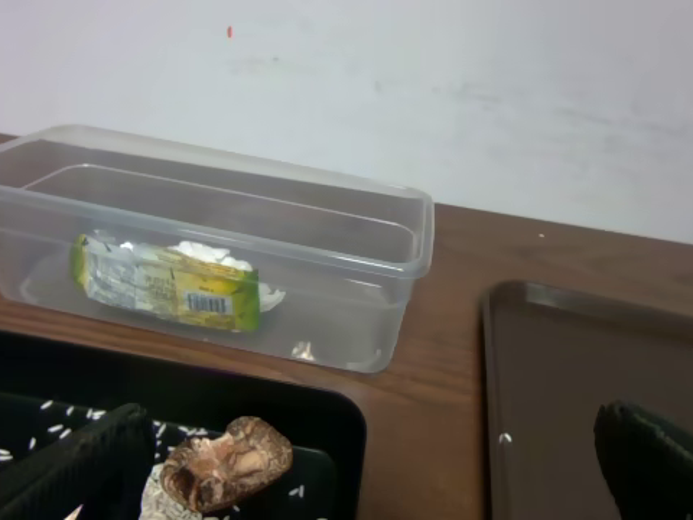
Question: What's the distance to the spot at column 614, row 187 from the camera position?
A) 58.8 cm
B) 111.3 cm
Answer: A) 58.8 cm

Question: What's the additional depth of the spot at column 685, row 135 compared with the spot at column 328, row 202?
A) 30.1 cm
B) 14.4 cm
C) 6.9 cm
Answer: B) 14.4 cm

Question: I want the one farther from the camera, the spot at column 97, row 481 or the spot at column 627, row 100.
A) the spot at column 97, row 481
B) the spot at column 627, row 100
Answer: B) the spot at column 627, row 100

